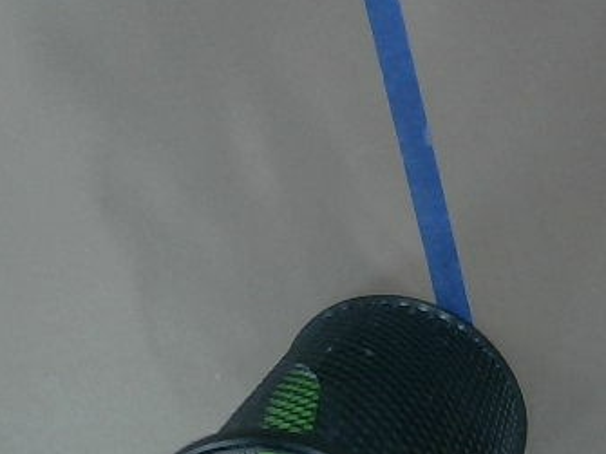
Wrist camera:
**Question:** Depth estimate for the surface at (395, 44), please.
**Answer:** The surface at (395, 44) sits about 24.5cm away.

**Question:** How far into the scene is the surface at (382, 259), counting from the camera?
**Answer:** I'd estimate 26.7cm.

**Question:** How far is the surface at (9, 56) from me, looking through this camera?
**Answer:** Around 29.5cm.

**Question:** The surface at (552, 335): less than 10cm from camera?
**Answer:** No.

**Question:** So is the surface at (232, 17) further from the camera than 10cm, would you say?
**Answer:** Yes.

